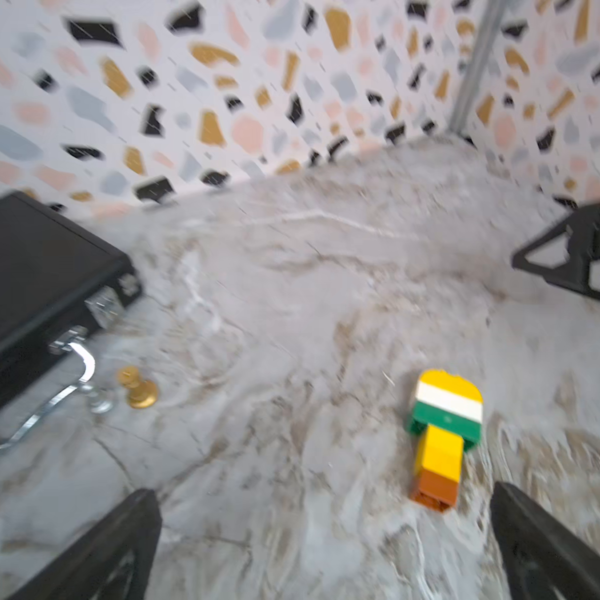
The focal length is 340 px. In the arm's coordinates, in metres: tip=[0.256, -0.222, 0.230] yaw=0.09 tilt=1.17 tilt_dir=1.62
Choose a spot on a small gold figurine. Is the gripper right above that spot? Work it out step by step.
Small gold figurine: at (136, 386)
Going straight down, the gripper lands at: (296, 573)
Gap right in the picture ~ -0.162 m
Gap up in the picture ~ 0.133 m
Picture right, in the arm's axes = (cos(yaw), sin(yaw)) = (cos(0.09), sin(0.09)) = (0.996, 0.090)
Picture up, in the arm's axes = (-sin(yaw), cos(yaw)) = (-0.090, 0.996)
Move = gap right * picture right + gap up * picture up = -0.162 * (0.996, 0.090) + 0.133 * (-0.090, 0.996) = (-0.173, 0.118) m
Target = tip + move = (0.256, -0.222) + (-0.173, 0.118) = (0.083, -0.104) m
Length of the move = sqrt((-0.173)**2 + 0.118**2) = 0.209 m
Lined up (within 0.02 m)? 0.209 >= 0.02, so no
